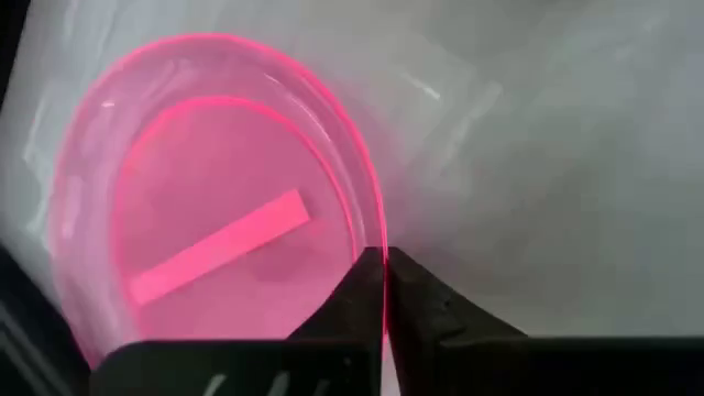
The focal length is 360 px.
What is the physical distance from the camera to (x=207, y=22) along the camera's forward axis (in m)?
0.14

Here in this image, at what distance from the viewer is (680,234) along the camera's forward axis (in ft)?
0.30

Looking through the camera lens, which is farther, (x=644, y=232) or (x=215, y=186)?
(x=215, y=186)

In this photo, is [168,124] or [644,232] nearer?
[644,232]

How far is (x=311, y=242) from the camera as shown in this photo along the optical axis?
4.79 inches

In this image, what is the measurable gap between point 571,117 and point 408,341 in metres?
0.07

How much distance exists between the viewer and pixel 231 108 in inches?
5.17

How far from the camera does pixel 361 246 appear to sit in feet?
0.39

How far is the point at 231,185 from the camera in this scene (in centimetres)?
13.3

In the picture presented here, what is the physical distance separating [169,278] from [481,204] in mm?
128

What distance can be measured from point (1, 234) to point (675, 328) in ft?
1.08

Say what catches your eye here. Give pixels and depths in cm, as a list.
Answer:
- pink plate (210, 209): 13.8 cm

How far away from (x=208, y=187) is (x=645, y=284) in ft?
0.47

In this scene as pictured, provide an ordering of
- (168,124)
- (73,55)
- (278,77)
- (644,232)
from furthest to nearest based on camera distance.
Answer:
1. (73,55)
2. (168,124)
3. (278,77)
4. (644,232)

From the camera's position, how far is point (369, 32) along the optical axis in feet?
0.38

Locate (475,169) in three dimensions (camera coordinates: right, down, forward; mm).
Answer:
(37, -10, 109)

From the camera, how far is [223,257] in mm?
137

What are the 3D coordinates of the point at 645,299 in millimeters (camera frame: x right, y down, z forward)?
(79, 27, 96)
